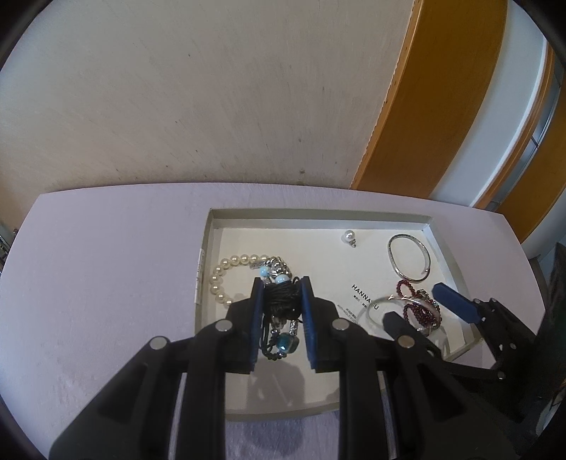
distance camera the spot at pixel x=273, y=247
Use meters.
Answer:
0.22 m
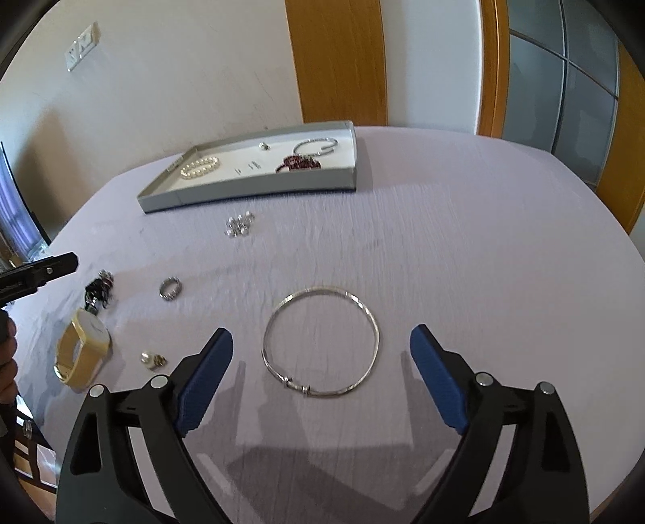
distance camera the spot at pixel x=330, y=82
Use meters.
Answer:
0.36 m
